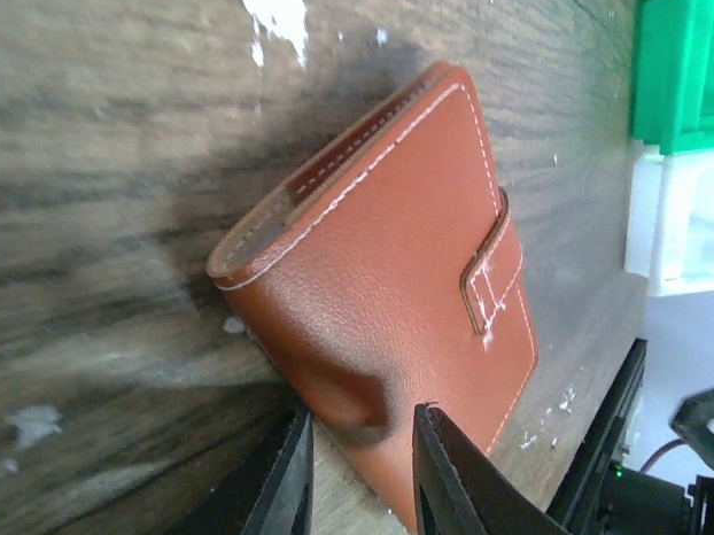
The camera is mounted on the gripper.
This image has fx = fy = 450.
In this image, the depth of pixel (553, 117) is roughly 0.21 m.
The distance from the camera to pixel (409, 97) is 0.09 m.
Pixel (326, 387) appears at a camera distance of 0.08 m.
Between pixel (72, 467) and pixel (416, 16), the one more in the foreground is pixel (72, 467).
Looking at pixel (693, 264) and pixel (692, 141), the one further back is pixel (693, 264).
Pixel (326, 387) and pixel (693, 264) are 0.44 m apart.
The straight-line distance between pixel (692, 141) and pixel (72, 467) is 0.42 m.
